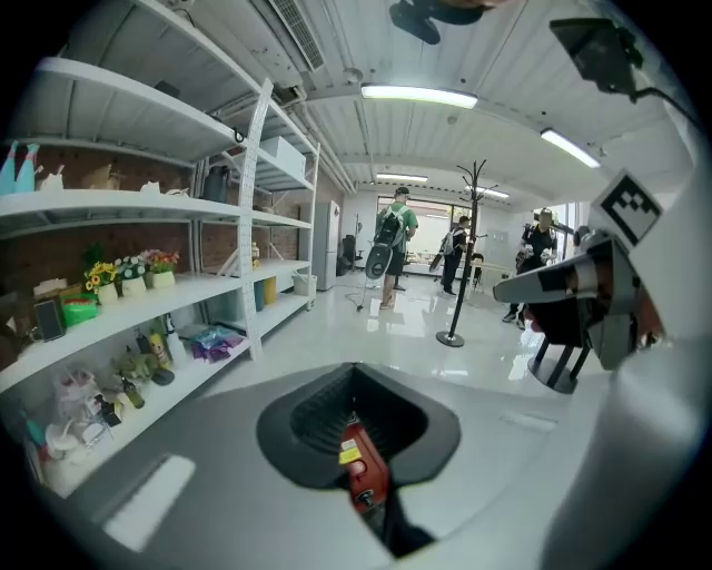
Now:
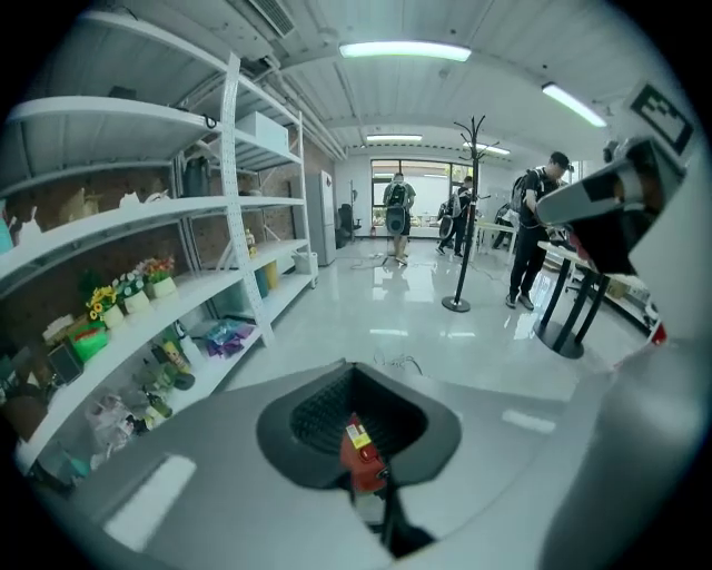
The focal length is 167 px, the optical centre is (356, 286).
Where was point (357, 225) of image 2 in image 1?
[358, 256]
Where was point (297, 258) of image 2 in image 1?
[297, 279]
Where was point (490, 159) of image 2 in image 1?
[489, 202]
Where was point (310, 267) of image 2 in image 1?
[309, 290]
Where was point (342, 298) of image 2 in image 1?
[335, 324]
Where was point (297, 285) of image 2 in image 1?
[293, 305]
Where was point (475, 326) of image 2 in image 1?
[469, 364]
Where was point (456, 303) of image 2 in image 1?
[450, 338]
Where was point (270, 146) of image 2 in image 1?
[288, 169]
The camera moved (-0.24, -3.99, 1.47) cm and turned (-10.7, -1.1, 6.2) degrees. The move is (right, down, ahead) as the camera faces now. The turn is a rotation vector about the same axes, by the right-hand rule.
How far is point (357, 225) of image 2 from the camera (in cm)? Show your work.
In image 1: (358, 256)
Lens distortion: small
Corrected for the turn = (358, 256) rotated by (10.7, 1.1, -6.2) degrees = (356, 222)
Parallax in y = 222 − 225 = -3 px, too small to triangulate
Depth by eye ≈ 473.1 cm
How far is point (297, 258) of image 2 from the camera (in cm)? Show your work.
In image 1: (297, 279)
Lens distortion: small
Corrected for the turn = (297, 279) rotated by (10.7, 1.1, -6.2) degrees = (297, 254)
Parallax in y = 254 − 258 = -4 px, too small to triangulate
Depth by eye ≈ 179.9 cm
